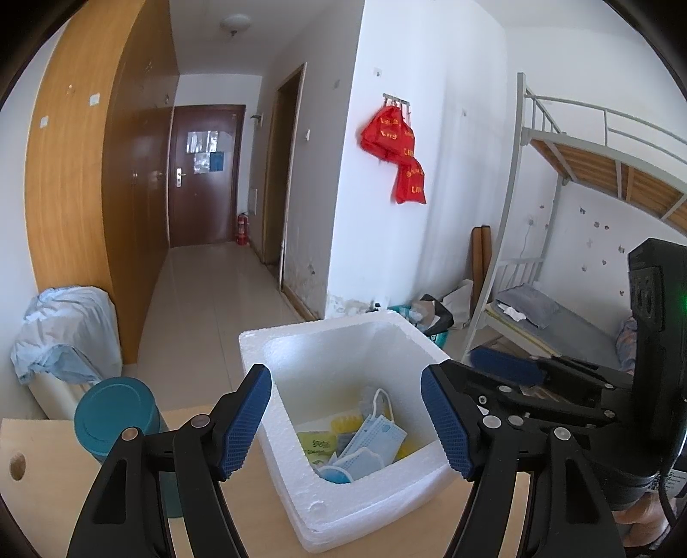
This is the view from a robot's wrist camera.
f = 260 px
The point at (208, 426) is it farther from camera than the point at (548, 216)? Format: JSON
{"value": false}
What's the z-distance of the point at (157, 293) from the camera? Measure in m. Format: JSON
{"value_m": 2.0}
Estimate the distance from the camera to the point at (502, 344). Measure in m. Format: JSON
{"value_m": 1.7}
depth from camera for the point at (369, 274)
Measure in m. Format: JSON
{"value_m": 1.7}
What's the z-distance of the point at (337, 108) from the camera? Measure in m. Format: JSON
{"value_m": 1.2}
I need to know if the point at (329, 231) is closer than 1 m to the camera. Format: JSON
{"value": false}
